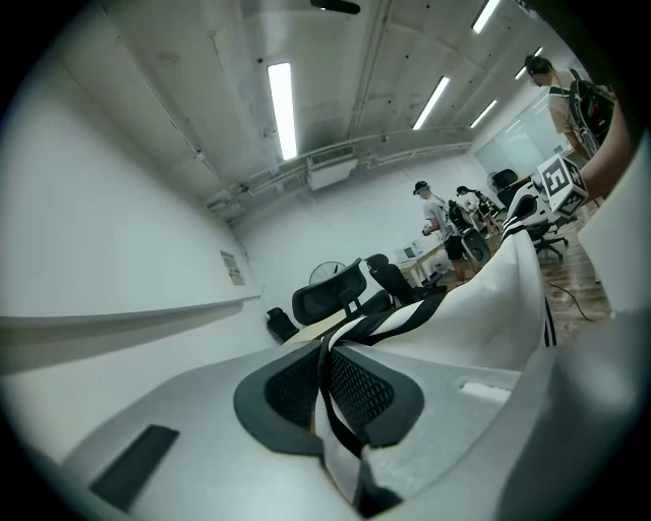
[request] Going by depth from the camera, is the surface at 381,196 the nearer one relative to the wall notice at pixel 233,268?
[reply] No
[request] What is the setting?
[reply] An indoor workspace
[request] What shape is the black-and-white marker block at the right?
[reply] Cube
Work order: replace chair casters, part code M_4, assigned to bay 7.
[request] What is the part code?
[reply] M_4
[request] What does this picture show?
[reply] A tilted fisheye view of a white room with office chairs, strip lights on the ceiling, and several people wearing caps or headgear and backpack-like gear.
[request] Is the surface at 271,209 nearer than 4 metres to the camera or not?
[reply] Yes
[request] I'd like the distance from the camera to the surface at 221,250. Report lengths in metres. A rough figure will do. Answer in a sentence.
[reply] It's roughly 2.0 metres from the lens.
